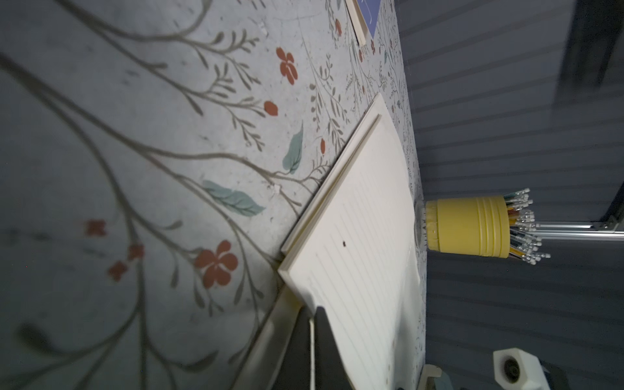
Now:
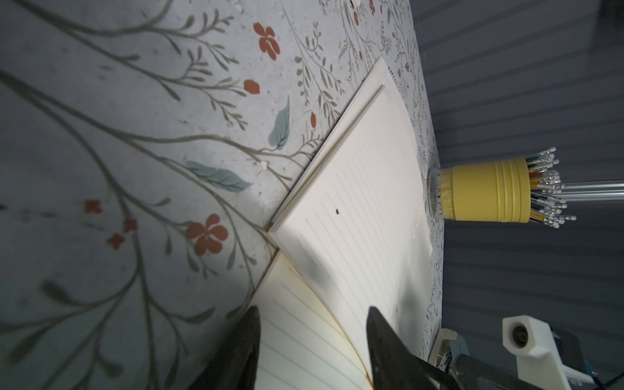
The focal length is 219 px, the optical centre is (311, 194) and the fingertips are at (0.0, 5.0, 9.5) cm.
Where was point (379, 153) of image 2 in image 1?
[379, 183]
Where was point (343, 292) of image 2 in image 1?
[348, 331]
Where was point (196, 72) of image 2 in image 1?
[220, 88]
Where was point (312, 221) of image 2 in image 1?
[321, 255]
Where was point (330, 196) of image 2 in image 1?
[337, 227]
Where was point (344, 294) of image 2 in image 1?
[349, 333]
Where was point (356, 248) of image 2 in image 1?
[360, 281]
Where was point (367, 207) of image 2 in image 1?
[369, 237]
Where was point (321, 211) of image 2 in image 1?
[329, 243]
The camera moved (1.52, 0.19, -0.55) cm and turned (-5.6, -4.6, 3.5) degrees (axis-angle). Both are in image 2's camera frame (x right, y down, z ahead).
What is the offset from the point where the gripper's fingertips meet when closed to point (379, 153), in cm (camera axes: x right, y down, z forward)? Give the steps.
Match in image 1: (379, 183)
Lens distortion: small
Without the rotation = (379, 183) rotated by (5.6, 4.6, -3.5) degrees = (398, 156)
Shift in x = 398 - 379 = 19 px
Pixels from centre = 398 - 311 = 87 px
Depth = (focal length · move right - pixels from centre · move ahead) / shift = (219 · 1.52 - 87 · (-0.55)) / 19 = (332.88 - (-47.85)) / 19 = 380.73 / 19 = 20.0 cm
Right of the camera ≈ 6.2 cm
Down from the camera ≈ -3.5 cm
From the fingertips = (right, down, depth) - fingertips = (6.2, -3.5, 20.0) - (0.0, 5.0, 9.5) = (6.2, -8.5, 10.5) cm
Between the fingers? no
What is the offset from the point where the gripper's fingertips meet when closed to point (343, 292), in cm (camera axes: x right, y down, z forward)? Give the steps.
Match in image 1: (348, 331)
Lens distortion: small
Without the rotation = (348, 331) rotated by (5.6, 4.6, -3.5) degrees = (371, 302)
Shift in x = 371 - 343 = 28 px
Pixels from centre = 371 - 311 = 60 px
Depth = (focal length · move right - pixels from centre · move ahead) / shift = (219 · 1.52 - 60 · (-0.55)) / 28 = (332.88 - (-33)) / 28 = 365.88 / 28 = 13.1 cm
Right of the camera ≈ 1.9 cm
Down from the camera ≈ 5.5 cm
From the fingertips = (right, down, depth) - fingertips = (1.9, 5.5, 13.1) - (0.0, 5.0, 9.5) = (1.9, 0.5, 3.6) cm
Between the fingers? no
